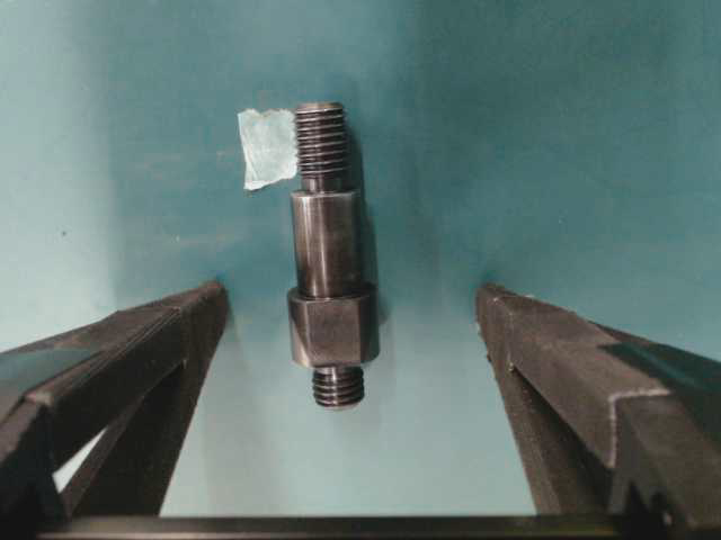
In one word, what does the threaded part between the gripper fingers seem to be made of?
Metal

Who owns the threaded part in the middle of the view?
The photo can't show who owns it.

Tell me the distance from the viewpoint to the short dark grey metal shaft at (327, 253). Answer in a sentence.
It's 15.2 cm away.

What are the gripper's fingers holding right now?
Nothing, they're open

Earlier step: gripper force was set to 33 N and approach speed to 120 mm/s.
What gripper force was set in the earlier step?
The gripper force was set to 33 N.

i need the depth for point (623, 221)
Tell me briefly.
Looks like 16.5 cm.

